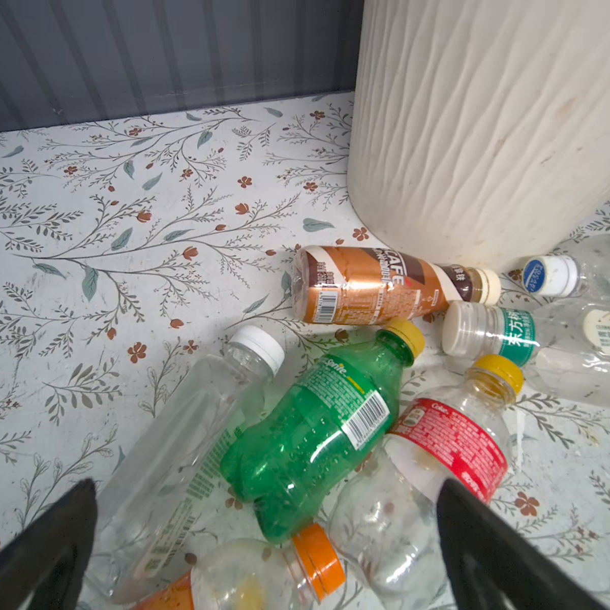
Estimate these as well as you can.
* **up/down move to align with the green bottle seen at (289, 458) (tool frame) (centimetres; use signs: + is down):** 7.1
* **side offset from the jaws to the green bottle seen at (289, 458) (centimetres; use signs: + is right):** 1.6
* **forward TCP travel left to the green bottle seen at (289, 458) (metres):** 0.075
